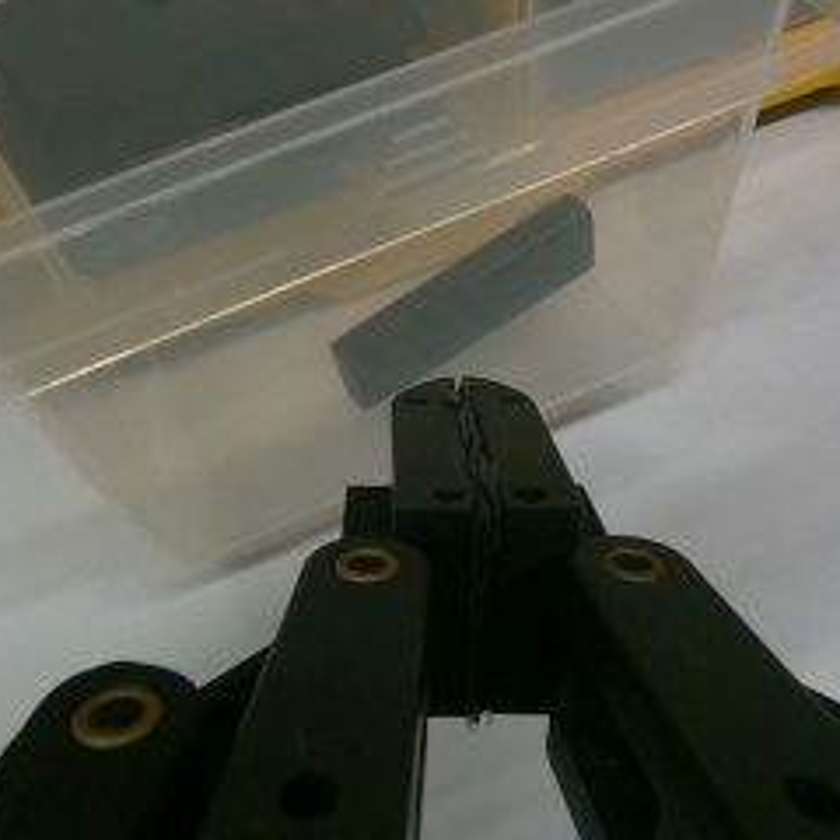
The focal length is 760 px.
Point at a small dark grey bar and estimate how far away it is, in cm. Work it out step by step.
Location: (467, 306)
Opposite edges: (345, 379), (594, 222)
Apparent size = √((594 - 345)² + (379 - 222)²) = 294 px
Physical size ≈ 4.8 cm
Depth = focal length × physical size / apparent size = 760 × 4.8 / 294 = 12.4 cm
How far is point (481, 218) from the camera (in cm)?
11.4
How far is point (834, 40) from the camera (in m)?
0.10
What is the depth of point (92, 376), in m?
0.10
